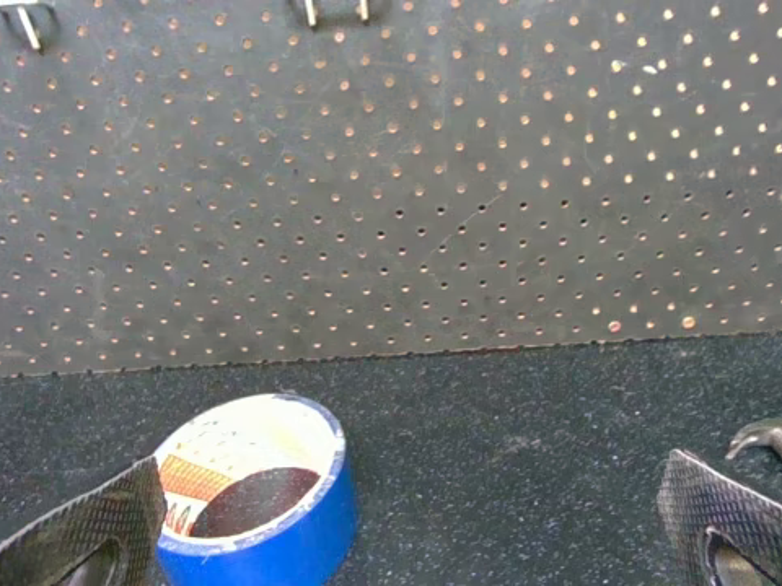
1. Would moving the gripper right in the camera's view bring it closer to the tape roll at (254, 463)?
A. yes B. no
B
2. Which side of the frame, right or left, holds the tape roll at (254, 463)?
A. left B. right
A
